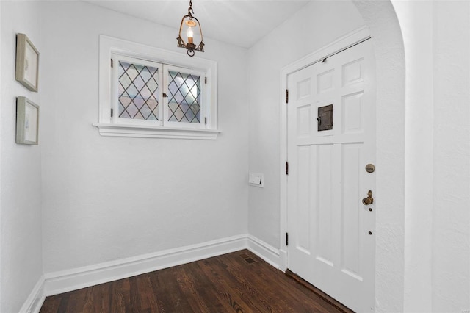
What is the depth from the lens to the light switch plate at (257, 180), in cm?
284.6
